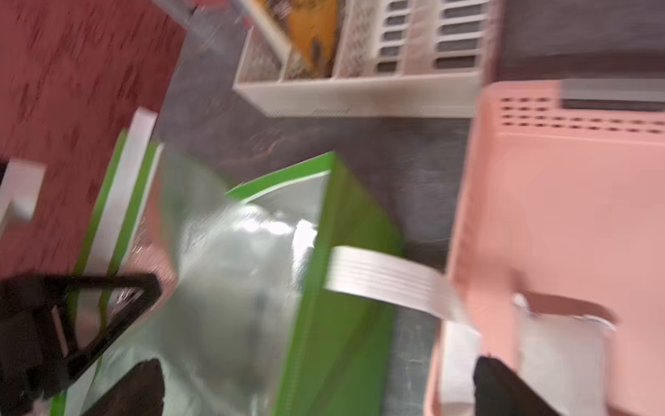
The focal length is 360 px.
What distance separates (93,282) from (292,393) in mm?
147

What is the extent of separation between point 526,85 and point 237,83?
0.358m

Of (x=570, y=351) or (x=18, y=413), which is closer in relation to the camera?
(x=18, y=413)

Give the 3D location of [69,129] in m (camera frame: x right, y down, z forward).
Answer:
(-0.476, -0.133, 0.619)

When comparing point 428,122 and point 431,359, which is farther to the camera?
point 428,122

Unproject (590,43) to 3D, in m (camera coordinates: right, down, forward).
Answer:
(0.283, -0.170, 0.402)

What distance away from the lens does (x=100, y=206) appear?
25.4cm

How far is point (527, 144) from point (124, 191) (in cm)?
39.8

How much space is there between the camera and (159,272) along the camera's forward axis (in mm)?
278

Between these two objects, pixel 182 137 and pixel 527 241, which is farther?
pixel 182 137

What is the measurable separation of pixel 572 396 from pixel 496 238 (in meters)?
0.139

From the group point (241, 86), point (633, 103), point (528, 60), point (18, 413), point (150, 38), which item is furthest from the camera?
point (150, 38)

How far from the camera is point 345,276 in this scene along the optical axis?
220mm

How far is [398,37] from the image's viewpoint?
0.504 metres

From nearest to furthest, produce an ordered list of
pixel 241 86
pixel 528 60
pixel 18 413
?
pixel 18 413
pixel 528 60
pixel 241 86

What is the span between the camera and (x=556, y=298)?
0.366 m

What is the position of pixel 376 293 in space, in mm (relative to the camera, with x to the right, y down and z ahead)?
(24, 45, 214)

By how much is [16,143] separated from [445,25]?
0.682 meters

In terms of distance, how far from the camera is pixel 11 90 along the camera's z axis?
0.535m

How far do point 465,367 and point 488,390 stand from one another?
141 millimetres

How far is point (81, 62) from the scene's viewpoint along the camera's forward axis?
2.029 ft

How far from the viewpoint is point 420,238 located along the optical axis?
0.433 meters

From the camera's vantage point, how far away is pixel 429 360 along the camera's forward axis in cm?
39.7
